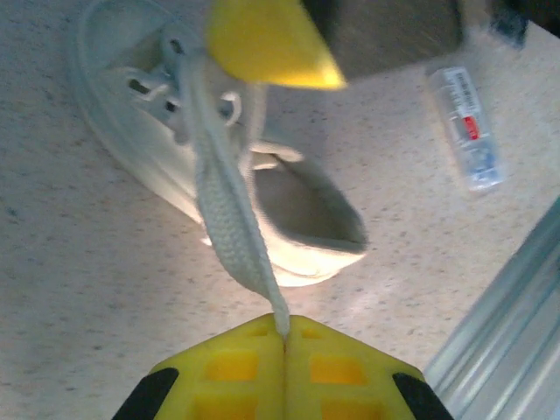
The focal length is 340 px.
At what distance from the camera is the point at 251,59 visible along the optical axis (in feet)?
0.315

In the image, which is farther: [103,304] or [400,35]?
[103,304]

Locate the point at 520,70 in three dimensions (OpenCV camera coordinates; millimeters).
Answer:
(280, -162, 393)

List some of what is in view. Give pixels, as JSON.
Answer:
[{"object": "lace", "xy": [230, 210]}]

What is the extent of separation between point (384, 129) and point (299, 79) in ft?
0.820

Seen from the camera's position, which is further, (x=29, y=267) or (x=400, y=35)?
(x=29, y=267)

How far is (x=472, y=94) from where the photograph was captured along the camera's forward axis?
1.113 feet

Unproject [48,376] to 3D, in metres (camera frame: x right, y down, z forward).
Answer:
(-0.147, 0.107, 0.215)

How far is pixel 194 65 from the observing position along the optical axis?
0.104 metres

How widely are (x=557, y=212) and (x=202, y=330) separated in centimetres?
39.8

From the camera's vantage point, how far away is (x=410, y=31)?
8.4 cm

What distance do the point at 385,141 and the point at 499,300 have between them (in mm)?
192

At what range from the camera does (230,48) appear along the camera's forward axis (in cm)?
9.6

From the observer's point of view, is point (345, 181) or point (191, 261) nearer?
point (191, 261)

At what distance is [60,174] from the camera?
0.235 metres

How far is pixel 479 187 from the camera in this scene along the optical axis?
1.086 ft

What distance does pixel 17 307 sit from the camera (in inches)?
8.49

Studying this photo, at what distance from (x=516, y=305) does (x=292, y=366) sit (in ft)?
1.190
